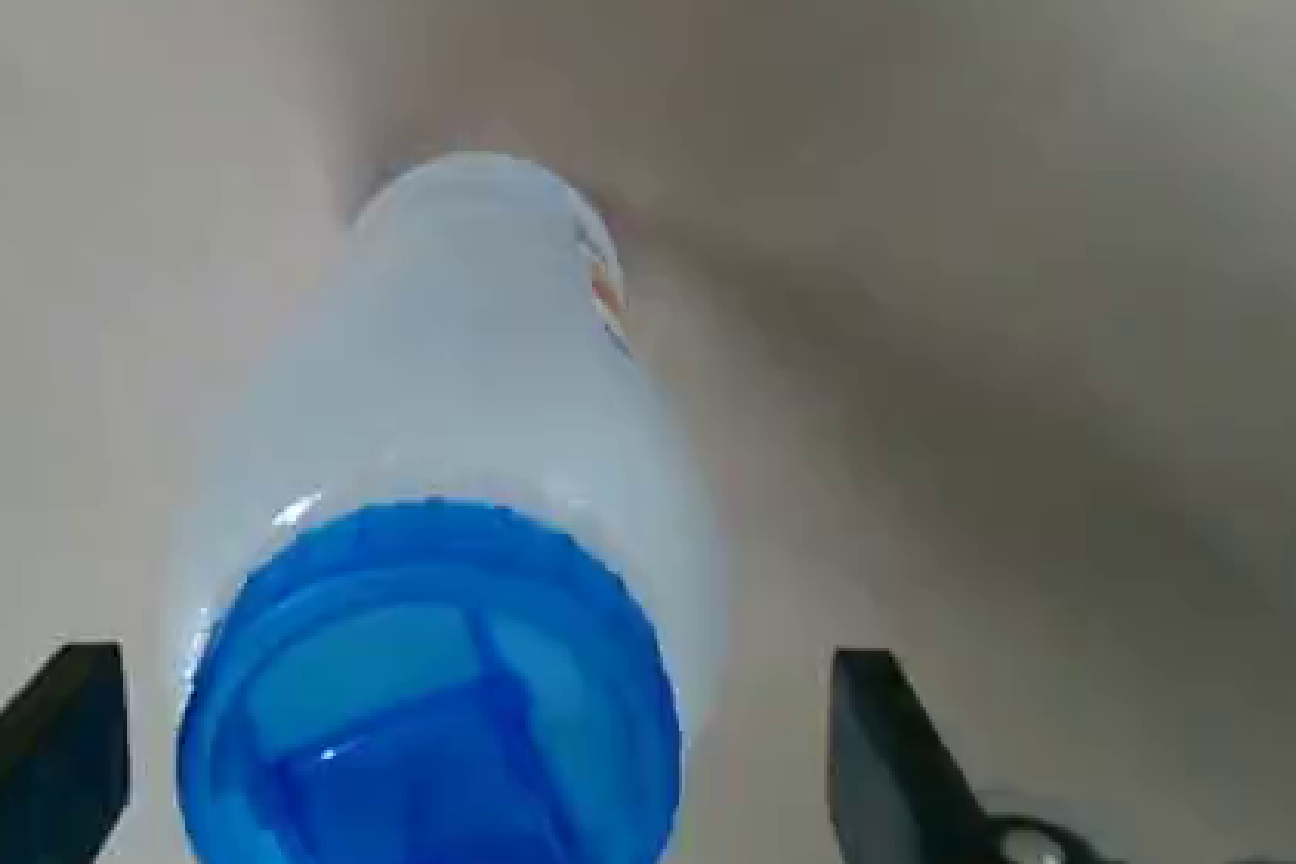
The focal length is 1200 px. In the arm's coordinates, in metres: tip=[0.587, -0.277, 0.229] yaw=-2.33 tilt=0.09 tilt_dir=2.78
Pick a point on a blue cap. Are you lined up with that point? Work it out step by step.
Blue cap: pixel (427, 729)
Where the gripper would land: (485, 667)
Gap right in the picture ~ -0.006 m
Gap up in the picture ~ 0.004 m
Picture right, in the arm's axes = (cos(yaw), sin(yaw)) = (cos(-2.33), sin(-2.33)) = (-0.688, -0.725)
Picture up, in the arm's axes = (-sin(yaw), cos(yaw)) = (0.725, -0.688)
Move = gap right * picture right + gap up * picture up = -0.006 * (-0.688, -0.725) + 0.004 * (0.725, -0.688) = (0.007, 0.002) m
Target = tip + move = (0.587, -0.277) + (0.007, 0.002) = (0.594, -0.275) m
Distance to move = sqrt(0.007**2 + 0.002**2) = 0.007 m
Lined up (within 0.02 m)? 0.007 < 0.02, so yes
